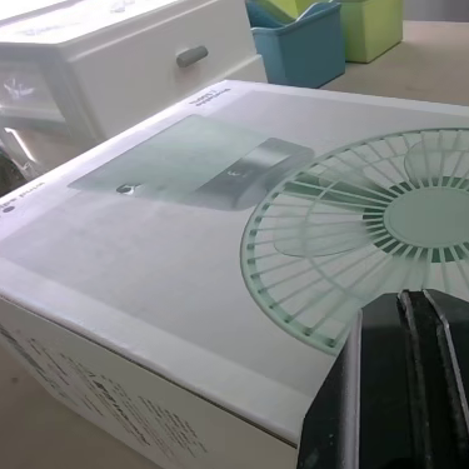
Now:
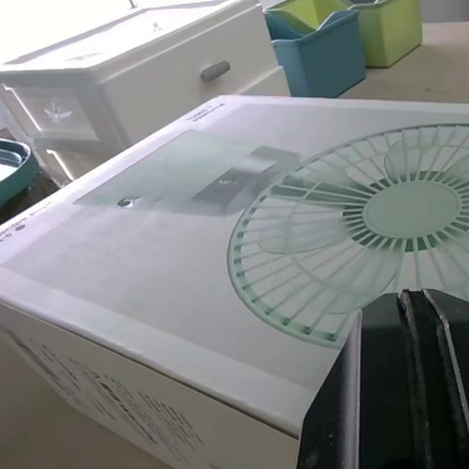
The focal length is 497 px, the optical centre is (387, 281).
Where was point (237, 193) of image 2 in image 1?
[247, 187]
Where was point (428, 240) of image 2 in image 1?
[455, 251]
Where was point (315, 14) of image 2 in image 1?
[295, 4]
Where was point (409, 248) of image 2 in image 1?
[436, 258]
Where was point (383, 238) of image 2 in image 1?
[407, 246]
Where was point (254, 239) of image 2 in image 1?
[268, 239]
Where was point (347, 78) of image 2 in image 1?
[326, 71]
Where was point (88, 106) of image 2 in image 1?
[59, 84]
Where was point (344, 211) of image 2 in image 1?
[364, 215]
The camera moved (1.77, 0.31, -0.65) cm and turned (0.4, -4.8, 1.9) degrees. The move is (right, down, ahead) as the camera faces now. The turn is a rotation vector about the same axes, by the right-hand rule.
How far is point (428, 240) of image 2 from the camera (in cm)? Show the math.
Match in image 1: (455, 251)
Lens distortion: small
Without the rotation = (455, 251) rotated by (-0.4, 4.8, -1.9) degrees = (497, 251)
Parallax in x = 497 − 428 = 69 px
Pixels from centre = 497 − 387 = 110 px
Depth = (focal length × move right − pixels from centre × move ahead) / parallax = (497 × 1.77 − 110 × (-0.65)) / 69 = (879.69 − (-71.5)) / 69 = 951.19 / 69 = 13.8 cm
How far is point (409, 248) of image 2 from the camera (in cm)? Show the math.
Match in image 1: (436, 258)
Lens distortion: small
Without the rotation = (436, 258) rotated by (-0.4, 4.8, -1.9) degrees = (478, 259)
Parallax in x = 478 − 409 = 69 px
Pixels from centre = 478 − 387 = 91 px
Depth = (focal length × move right − pixels from centre × move ahead) / parallax = (497 × 1.77 − 91 × (-0.65)) / 69 = (879.69 − (-59.15)) / 69 = 938.84 / 69 = 13.6 cm
